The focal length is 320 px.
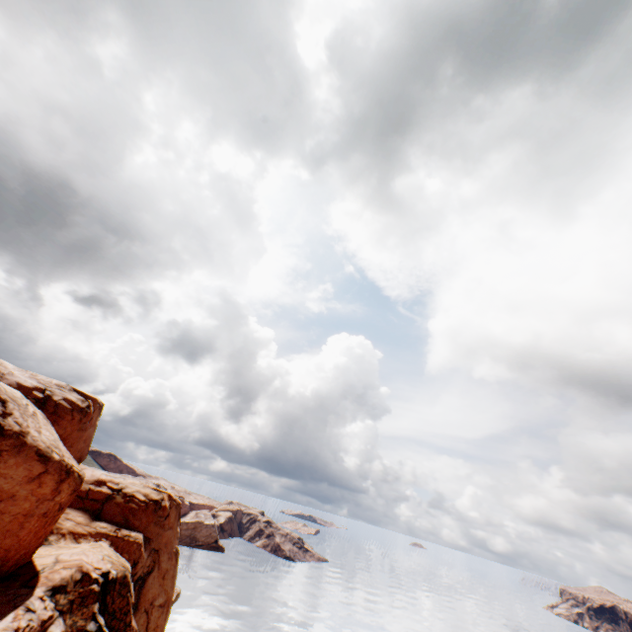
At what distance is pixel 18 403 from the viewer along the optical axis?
1044 inches

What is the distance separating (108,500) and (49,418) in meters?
15.8

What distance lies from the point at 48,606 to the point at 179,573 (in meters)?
71.8

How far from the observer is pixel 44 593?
21.6 m

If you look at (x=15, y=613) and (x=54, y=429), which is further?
(x=54, y=429)

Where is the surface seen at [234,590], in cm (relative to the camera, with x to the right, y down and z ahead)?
(-1938, 6520, 7519)

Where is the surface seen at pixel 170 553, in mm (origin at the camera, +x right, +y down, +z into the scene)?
(-20627, 33632, 44750)

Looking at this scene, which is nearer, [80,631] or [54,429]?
[80,631]

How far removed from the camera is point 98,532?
35.7m

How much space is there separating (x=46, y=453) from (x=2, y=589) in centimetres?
846

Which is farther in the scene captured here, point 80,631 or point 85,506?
point 85,506

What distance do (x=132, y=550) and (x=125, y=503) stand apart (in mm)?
6053

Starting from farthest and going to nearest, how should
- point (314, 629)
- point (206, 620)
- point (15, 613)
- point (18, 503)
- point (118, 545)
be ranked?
point (314, 629)
point (206, 620)
point (118, 545)
point (18, 503)
point (15, 613)

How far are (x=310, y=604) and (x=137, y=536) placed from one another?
6393 centimetres

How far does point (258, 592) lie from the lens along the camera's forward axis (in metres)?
77.4

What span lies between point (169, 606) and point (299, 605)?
160 feet

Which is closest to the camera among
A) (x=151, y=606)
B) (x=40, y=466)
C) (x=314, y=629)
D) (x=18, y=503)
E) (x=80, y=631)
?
(x=80, y=631)

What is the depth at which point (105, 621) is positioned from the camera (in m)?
24.1

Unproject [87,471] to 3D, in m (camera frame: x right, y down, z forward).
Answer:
(-29.68, 20.20, 41.03)

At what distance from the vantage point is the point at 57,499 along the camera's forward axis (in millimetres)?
25672

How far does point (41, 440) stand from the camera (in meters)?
25.9

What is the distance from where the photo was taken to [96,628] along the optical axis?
2191 centimetres

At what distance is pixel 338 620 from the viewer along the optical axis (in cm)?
7356
